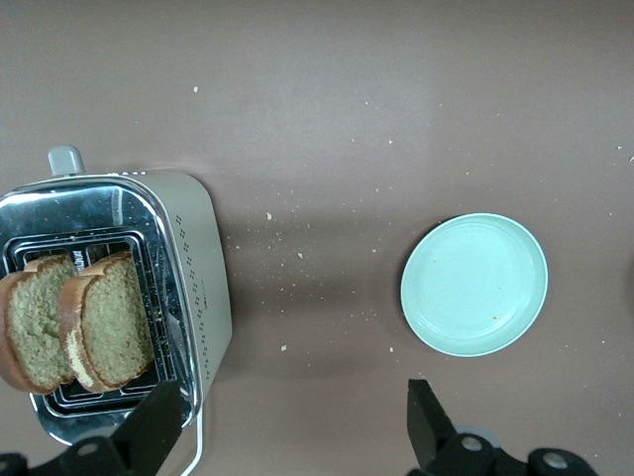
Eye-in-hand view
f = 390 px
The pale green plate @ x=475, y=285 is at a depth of 52 cm.
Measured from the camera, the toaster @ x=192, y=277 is 36 cm away.
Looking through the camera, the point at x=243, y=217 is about 50 cm away.
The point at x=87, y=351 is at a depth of 28 cm.
